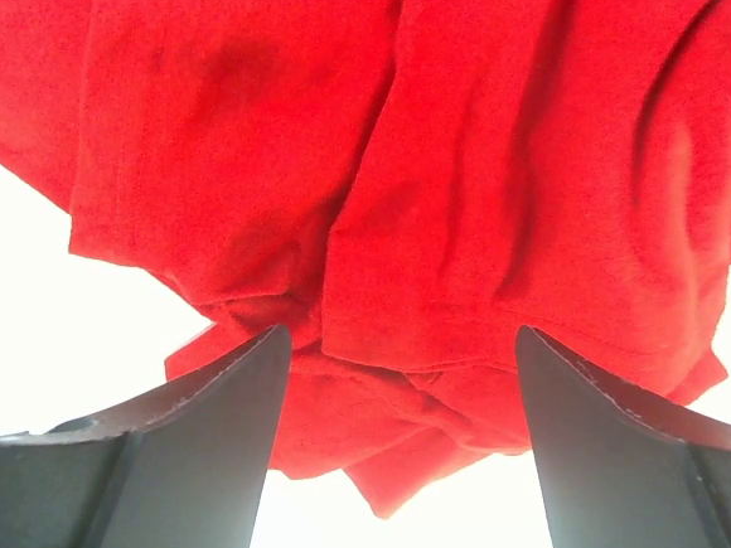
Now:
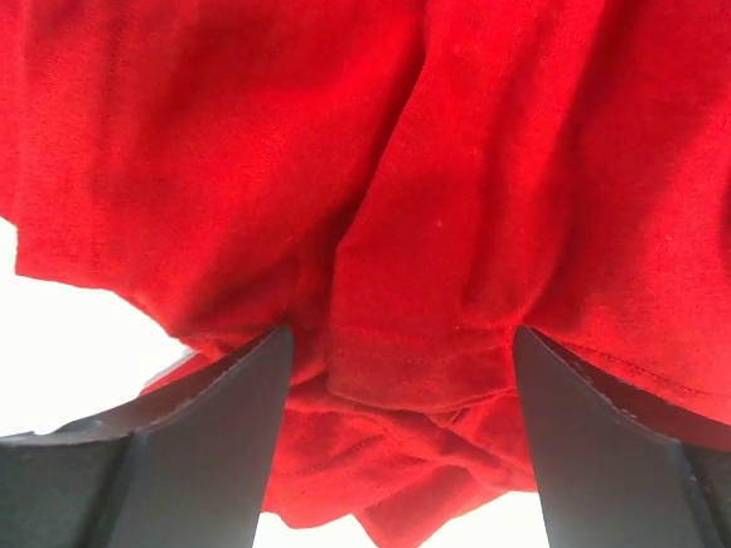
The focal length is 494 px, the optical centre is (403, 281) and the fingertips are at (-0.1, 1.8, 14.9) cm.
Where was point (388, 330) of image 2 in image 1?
[373, 302]
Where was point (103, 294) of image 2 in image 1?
[138, 271]
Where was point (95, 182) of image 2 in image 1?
[135, 178]
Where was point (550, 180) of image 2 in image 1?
[505, 176]
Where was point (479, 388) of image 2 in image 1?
[452, 354]
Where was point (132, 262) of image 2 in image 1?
[162, 245]
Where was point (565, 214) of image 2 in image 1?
[519, 204]
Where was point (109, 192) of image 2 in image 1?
[146, 186]
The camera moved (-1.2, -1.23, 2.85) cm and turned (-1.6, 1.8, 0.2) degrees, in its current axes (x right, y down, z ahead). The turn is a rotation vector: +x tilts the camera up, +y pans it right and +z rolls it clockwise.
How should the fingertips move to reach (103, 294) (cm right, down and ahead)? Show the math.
In image 1: (138, 271)
Lens distortion: small
Without the rotation = (138, 271) rotated by (1.6, -1.8, -0.2) degrees = (117, 258)
Shift in y = 258 - 294 = -36 px
Pixels from centre = 258 - 281 = -23 px
Depth = (focal length * move down - pixels from centre * move ahead) / shift = (494 * (-1.23) - (-23) * 2.85) / (-36) = (-607.62 - (-65.55)) / (-36) = -542.07 / (-36) = 15.1 cm
Right of the camera = (x - centre x) * depth / focal length = (103 - 403) * 15.1 / 494 = -9.2 cm
Down from the camera = (y - centre y) * depth / focal length = (294 - 281) * 15.1 / 494 = 0.4 cm
From the fingertips = (right, down, depth) - fingertips = (-9.2, 0.4, 15.1) - (-0.1, 1.8, 14.9) = (-9.1, -1.4, 0.2) cm
Between the fingers? no
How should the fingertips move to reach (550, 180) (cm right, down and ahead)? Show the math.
In image 1: (505, 176)
Lens distortion: small
Without the rotation = (505, 176) rotated by (1.6, -1.8, -0.2) degrees = (489, 162)
Shift in x = 489 - 550 = -61 px
Pixels from centre = 489 - 403 = 86 px
Depth = (focal length * move right - pixels from centre * move ahead) / shift = (494 * (-1.2) - 86 * 2.85) / (-61) = (-592.8 - 245.1) / (-61) = -837.9 / (-61) = 13.7 cm
Right of the camera = (x - centre x) * depth / focal length = (550 - 403) * 13.7 / 494 = 4.1 cm
Down from the camera = (y - centre y) * depth / focal length = (180 - 281) * 13.7 / 494 = -2.8 cm
From the fingertips = (right, down, depth) - fingertips = (4.1, -2.8, 13.7) - (-0.1, 1.8, 14.9) = (4.2, -4.6, -1.2) cm
Between the fingers? no
